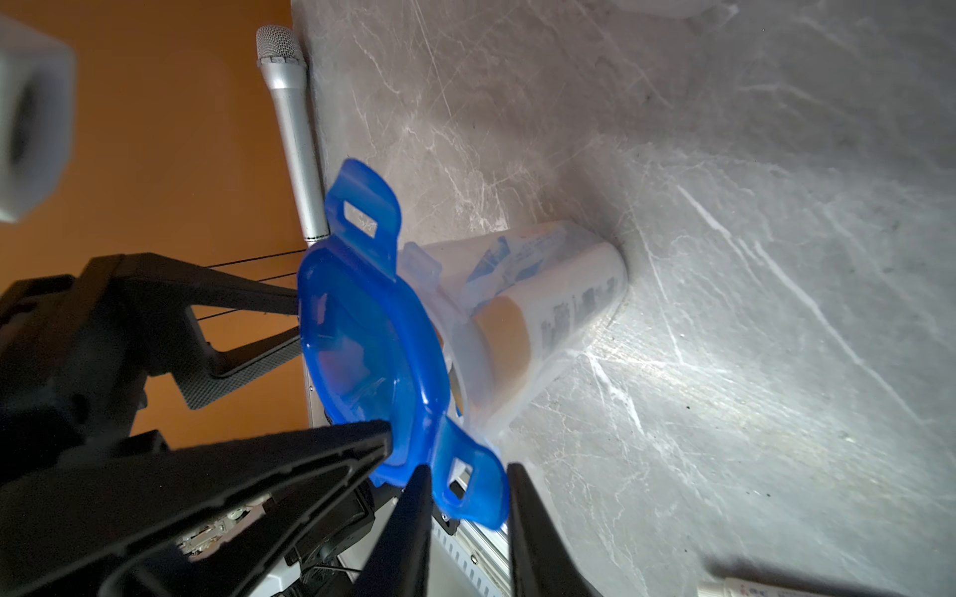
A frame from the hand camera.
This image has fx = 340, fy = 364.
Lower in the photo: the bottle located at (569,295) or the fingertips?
The fingertips are lower in the photo.
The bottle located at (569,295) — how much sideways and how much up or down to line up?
1.7 inches right and 0.8 inches up in the gripper's own frame.
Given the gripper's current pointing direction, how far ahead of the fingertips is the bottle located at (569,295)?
About 2.6 inches, forward only.
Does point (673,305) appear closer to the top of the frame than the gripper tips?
Yes.
